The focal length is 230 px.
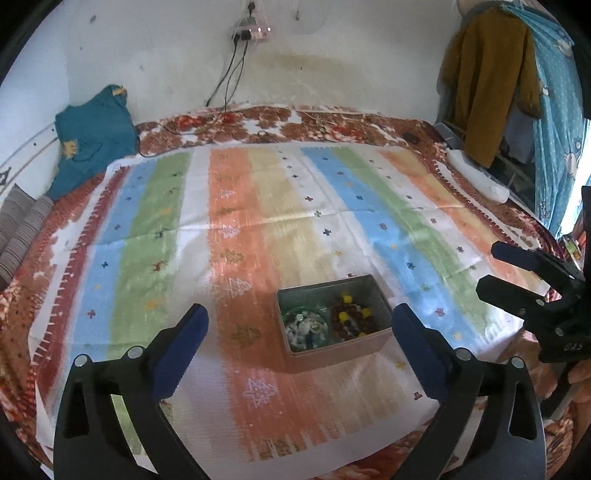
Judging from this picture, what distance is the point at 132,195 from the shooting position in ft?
1.583

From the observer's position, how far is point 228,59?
0.720 metres

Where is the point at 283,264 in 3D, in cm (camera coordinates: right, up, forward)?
(-2.8, -3.6, 39.5)

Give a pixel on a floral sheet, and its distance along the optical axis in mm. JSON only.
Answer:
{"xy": [296, 126], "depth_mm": 885}

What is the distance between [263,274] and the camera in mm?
374

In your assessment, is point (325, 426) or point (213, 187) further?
point (213, 187)

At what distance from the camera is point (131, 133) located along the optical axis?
663 millimetres

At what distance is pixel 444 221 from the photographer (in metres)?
0.563

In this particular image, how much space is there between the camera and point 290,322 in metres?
0.312

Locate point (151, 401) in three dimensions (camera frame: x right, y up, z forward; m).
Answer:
(-0.046, -0.049, 0.046)

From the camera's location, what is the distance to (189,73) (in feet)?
2.334

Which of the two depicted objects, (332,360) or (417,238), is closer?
(332,360)

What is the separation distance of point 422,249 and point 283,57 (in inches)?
38.43

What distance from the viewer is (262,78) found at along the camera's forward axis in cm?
83.2

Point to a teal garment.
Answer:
[92, 140]

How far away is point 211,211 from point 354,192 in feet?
1.201

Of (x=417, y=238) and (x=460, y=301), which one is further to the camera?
(x=417, y=238)

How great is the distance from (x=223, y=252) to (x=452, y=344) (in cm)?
44.1

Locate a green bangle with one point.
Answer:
[307, 329]

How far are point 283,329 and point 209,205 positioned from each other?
1.164 feet

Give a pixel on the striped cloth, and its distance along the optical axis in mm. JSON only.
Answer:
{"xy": [236, 229], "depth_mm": 439}

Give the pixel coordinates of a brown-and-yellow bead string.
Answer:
(349, 319)

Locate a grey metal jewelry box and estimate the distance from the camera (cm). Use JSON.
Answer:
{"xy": [369, 348], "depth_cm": 26.4}
